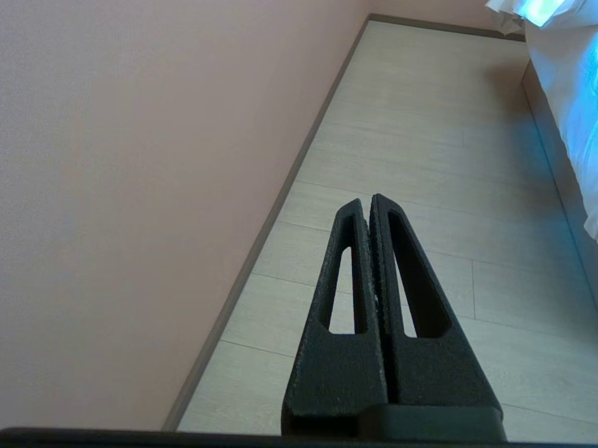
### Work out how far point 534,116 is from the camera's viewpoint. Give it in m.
1.61 meters

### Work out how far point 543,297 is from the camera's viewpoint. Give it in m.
0.96 meters

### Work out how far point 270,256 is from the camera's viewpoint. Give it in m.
1.05 meters

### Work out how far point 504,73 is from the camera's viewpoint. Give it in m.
1.95 meters

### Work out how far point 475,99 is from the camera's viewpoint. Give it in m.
1.74 meters

